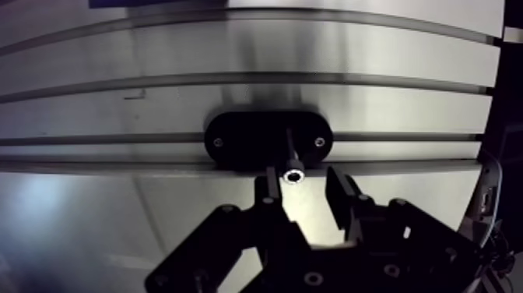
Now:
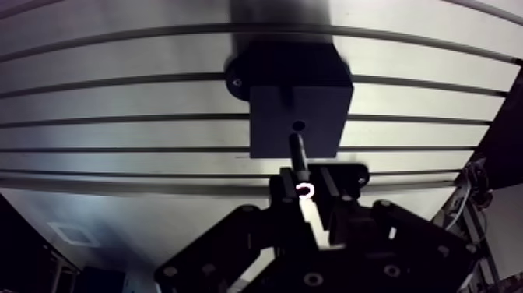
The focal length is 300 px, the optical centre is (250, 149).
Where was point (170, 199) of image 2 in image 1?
[56, 179]
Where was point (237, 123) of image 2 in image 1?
[121, 36]
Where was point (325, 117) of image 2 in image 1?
out of view
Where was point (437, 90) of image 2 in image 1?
out of view
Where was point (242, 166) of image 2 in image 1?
[135, 117]
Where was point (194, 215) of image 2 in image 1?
[89, 214]
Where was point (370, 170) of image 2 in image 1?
[337, 127]
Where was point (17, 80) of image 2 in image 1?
out of view
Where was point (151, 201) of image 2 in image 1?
[38, 183]
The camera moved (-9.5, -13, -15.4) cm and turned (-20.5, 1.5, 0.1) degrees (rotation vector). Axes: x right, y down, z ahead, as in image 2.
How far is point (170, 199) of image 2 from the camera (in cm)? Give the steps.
Match in image 1: (56, 179)
Lens distortion: too large to triangulate
Estimated depth ≈ 40.1 cm
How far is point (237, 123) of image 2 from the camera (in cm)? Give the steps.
Match in image 1: (121, 36)
Lens distortion: too large to triangulate
Estimated depth ≈ 31.7 cm
